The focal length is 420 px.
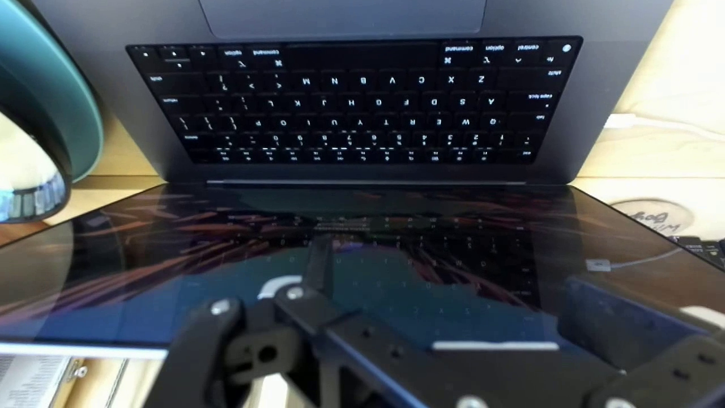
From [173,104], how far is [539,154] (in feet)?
0.897

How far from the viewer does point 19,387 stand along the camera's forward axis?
0.462 meters

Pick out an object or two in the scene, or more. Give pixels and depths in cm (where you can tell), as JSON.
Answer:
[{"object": "white cable", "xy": [651, 121]}, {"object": "keyboard", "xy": [362, 101], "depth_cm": 28.6}]

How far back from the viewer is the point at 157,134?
0.325 meters

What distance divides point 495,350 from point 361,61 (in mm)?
209

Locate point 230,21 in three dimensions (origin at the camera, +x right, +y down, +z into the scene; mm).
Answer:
(-79, -108, 244)

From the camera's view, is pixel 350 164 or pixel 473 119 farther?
pixel 350 164

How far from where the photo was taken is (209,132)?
319 mm

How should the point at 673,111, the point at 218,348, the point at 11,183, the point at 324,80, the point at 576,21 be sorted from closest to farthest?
the point at 218,348 → the point at 576,21 → the point at 324,80 → the point at 673,111 → the point at 11,183

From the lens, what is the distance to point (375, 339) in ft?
0.294

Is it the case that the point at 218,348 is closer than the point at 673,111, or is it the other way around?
the point at 218,348

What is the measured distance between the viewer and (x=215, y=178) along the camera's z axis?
365 mm

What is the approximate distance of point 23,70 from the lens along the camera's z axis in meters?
0.275

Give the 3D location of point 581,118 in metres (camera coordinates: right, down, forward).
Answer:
(0.149, -0.060, 0.287)

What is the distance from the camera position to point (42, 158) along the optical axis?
29.6 cm

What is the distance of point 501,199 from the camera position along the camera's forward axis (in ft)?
1.073

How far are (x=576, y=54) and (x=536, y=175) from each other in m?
0.114

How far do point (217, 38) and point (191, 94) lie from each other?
54 mm
